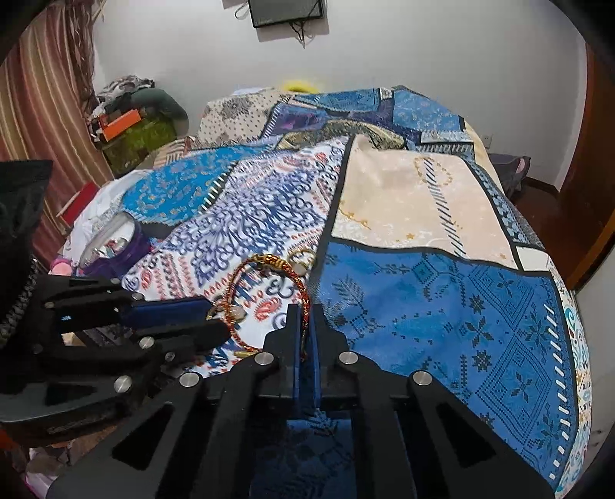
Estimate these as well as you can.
<question>Which object has the greater depth, pixel (x=147, y=97) or pixel (x=328, y=372)?</question>
<answer>pixel (x=147, y=97)</answer>
<question>Which object has the greater depth, pixel (x=252, y=57) or pixel (x=382, y=159)?</question>
<answer>pixel (x=252, y=57)</answer>
<question>Which object has the greater depth, pixel (x=280, y=455) or pixel (x=182, y=207)?</question>
<answer>pixel (x=182, y=207)</answer>
<question>Give me the depth of pixel (x=306, y=301).</question>
<answer>around 127 mm</answer>
